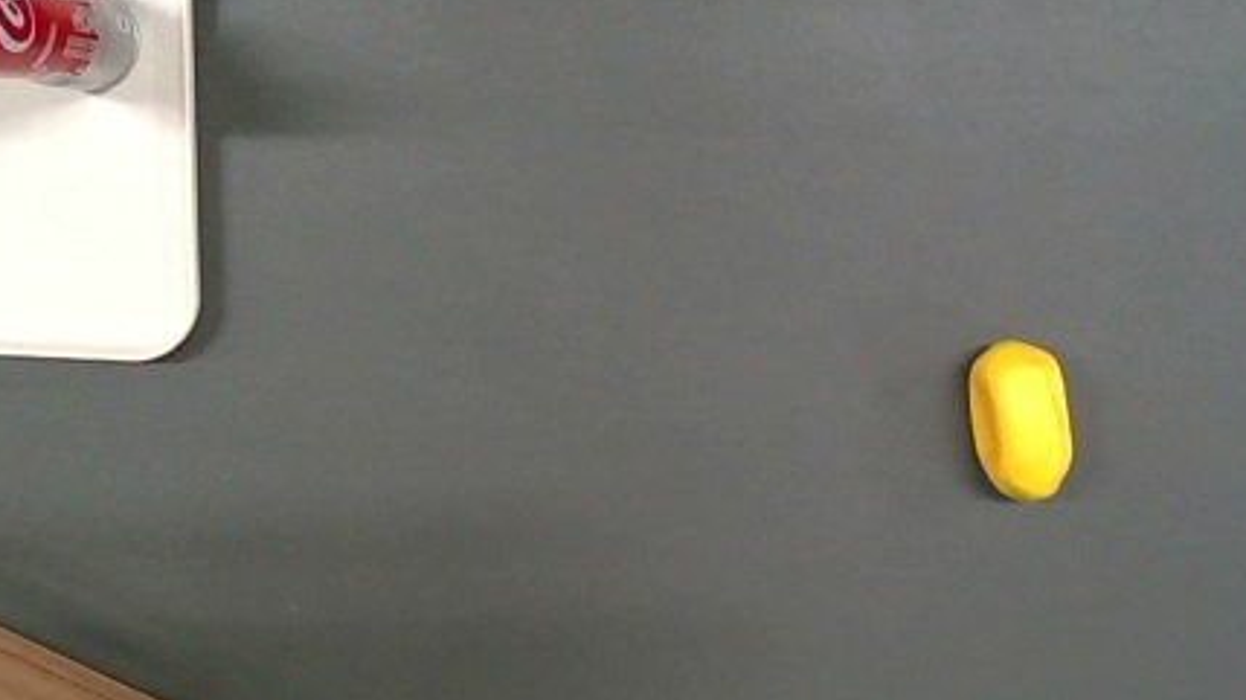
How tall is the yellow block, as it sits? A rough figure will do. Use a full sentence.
The yellow block stands 5 cm high.
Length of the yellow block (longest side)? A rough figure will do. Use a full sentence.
Taking its longest dimension, the yellow block measures about 8 cm.
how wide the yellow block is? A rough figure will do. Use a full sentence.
To grasp the yellow block, the gripper must open about 5 cm.
